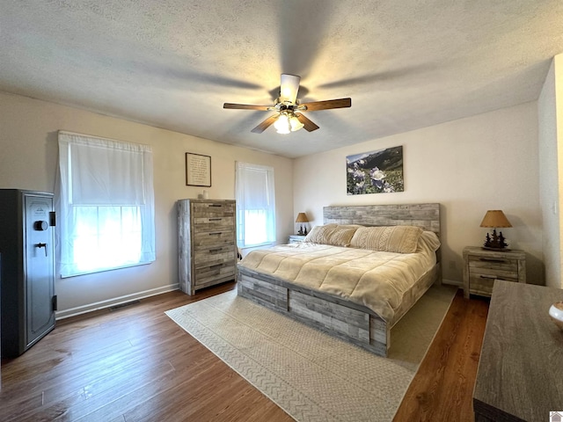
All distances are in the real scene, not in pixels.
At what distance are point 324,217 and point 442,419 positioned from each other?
3605 mm

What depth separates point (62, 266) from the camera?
2617mm

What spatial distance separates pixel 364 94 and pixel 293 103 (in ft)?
2.93

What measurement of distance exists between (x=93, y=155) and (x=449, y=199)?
5.01 metres

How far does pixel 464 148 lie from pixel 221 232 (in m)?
3.90

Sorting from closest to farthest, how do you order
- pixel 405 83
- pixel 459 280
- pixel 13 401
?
pixel 13 401 → pixel 405 83 → pixel 459 280

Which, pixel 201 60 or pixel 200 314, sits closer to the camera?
pixel 201 60

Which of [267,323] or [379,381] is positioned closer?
[379,381]

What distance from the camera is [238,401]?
1.46 meters

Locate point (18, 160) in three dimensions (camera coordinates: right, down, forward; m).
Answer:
(-2.86, -0.55, 2.43)

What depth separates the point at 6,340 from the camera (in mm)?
1923

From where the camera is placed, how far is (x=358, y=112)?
2.96 metres

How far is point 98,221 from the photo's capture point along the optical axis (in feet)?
9.46

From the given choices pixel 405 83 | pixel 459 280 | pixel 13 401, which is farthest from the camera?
pixel 459 280

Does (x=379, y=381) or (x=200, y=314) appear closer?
(x=379, y=381)

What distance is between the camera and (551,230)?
2262mm

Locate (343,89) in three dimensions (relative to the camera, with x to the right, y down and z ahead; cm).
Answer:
(66, -130, 237)

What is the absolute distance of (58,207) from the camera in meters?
2.62

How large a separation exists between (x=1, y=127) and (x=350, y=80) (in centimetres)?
366

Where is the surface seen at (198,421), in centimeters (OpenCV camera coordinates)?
(-49, 125, 132)

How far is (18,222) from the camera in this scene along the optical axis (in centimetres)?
200

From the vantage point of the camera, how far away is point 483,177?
3.10m

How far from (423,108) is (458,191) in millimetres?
1363
